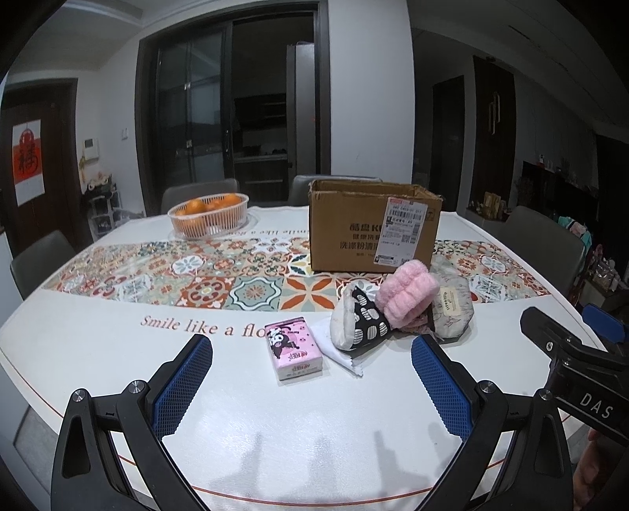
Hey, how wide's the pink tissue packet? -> about 2.0 in
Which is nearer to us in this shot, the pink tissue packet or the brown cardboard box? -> the pink tissue packet
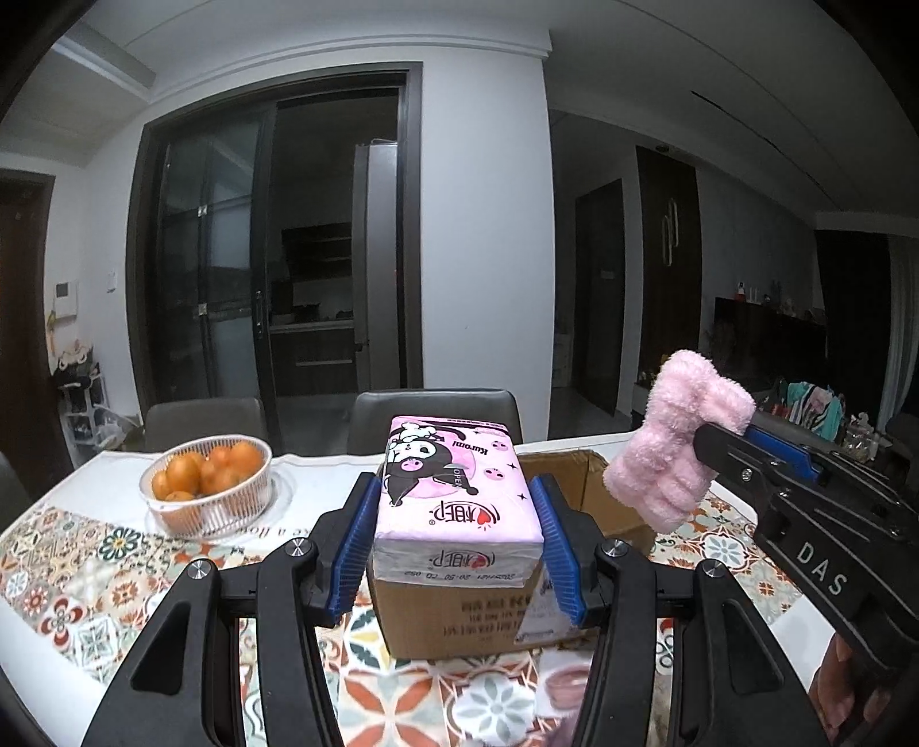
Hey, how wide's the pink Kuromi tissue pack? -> about 1.9 in
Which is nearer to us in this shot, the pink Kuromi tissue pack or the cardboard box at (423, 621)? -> the pink Kuromi tissue pack
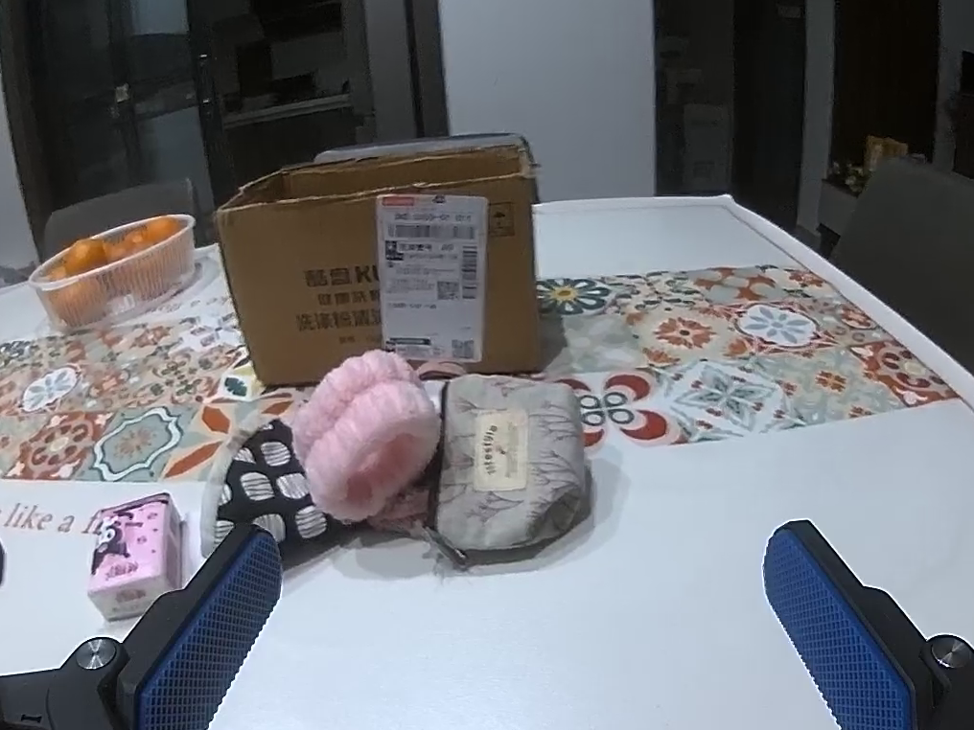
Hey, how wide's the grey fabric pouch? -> about 3.0 in
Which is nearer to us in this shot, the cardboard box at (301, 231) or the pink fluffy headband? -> the pink fluffy headband
